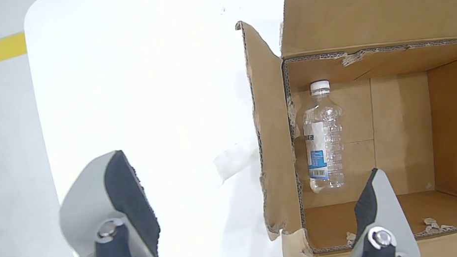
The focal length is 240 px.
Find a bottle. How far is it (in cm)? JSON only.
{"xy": [321, 119], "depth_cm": 37.4}
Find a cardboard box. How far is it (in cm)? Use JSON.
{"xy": [409, 13], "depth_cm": 22.9}
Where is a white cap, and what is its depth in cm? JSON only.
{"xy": [317, 85], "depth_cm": 37.8}
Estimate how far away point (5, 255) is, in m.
1.037
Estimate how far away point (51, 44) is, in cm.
40.8
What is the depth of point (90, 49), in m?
0.410
